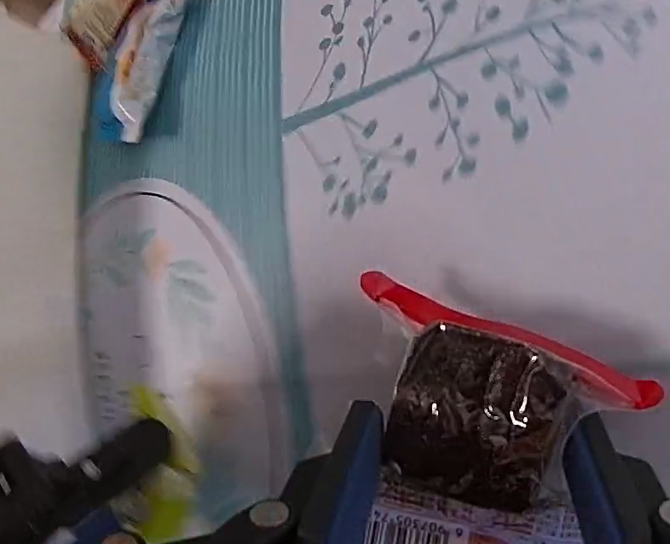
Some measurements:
**Question:** Say the depth of the surface at (212,83). Use cm.
**Answer:** about 21.1 cm

**Question:** Let me check the distance from the surface at (557,81) to the surface at (217,76). Use cm.
**Answer:** about 14.1 cm

**Question:** Of the two, the surface at (447,467) and the surface at (277,206), which one is farther back?
**Answer:** the surface at (277,206)

**Question:** need distance the surface at (277,206) to the surface at (212,83)
Use cm.
**Answer:** about 7.2 cm

**Question:** Is distance camera to the surface at (327,399) smaller than 40 cm?
**Answer:** yes

